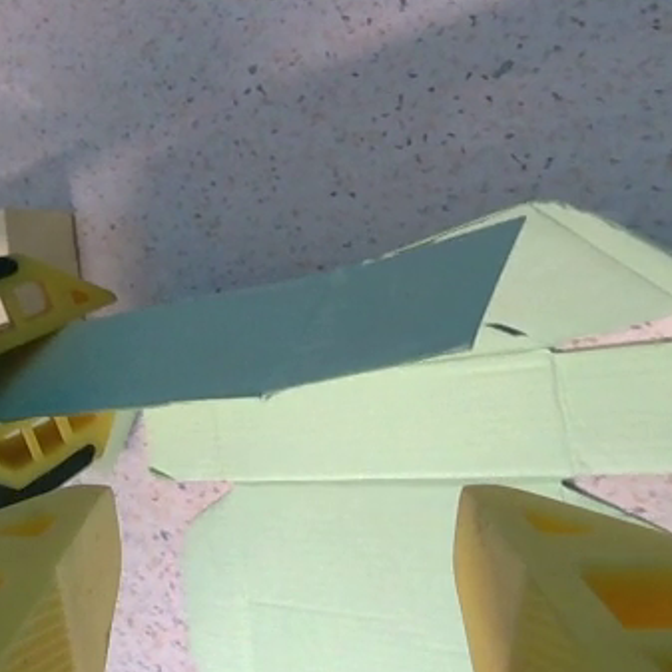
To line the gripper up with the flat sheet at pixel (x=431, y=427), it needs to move 2.0 in right.
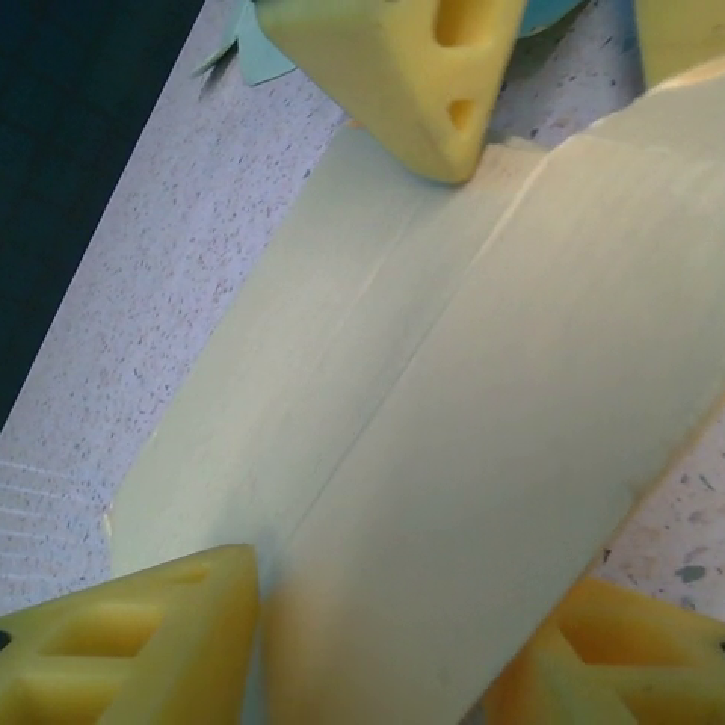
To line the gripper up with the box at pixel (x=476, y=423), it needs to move 0.6 in right.
